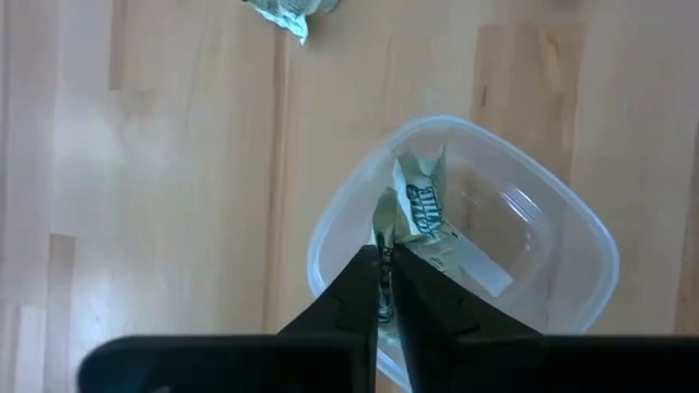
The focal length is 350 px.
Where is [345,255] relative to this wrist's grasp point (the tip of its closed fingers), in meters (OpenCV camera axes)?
(-0.014, 0.010, 0.071)

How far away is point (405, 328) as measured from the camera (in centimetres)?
8.6

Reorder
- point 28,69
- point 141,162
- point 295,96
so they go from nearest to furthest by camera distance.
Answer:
1. point 295,96
2. point 141,162
3. point 28,69

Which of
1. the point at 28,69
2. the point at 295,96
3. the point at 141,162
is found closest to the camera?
the point at 295,96

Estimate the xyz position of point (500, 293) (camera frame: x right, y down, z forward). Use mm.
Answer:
(67, 43, 160)

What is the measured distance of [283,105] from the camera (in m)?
0.19

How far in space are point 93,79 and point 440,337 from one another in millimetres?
261

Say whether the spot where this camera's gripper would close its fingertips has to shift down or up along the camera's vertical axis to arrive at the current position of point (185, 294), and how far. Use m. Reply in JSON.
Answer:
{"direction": "down", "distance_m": 0.037}

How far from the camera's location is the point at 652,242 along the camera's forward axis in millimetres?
144

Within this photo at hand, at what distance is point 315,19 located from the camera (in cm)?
18.1

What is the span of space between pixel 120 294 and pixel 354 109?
185 millimetres

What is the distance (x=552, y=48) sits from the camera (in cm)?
15.3

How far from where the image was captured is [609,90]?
147mm

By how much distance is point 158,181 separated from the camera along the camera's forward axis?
0.21 metres

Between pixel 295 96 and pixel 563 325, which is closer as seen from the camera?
pixel 563 325

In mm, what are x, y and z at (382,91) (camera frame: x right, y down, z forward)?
(15, -53, 173)

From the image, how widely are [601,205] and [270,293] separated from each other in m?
0.16

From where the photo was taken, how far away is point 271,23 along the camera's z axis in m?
0.19

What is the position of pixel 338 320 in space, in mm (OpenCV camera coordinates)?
(-3, 21, 63)

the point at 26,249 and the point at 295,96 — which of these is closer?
the point at 295,96

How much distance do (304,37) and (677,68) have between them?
16.2 centimetres

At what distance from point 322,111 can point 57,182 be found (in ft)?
0.63

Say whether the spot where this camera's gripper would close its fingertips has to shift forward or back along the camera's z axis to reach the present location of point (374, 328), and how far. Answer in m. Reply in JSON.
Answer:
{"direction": "back", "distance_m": 0.046}

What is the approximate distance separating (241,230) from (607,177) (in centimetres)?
17.8

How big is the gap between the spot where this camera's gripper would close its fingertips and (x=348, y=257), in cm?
7.2

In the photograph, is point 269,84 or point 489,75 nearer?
point 489,75

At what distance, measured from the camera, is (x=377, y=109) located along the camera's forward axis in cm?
17.4
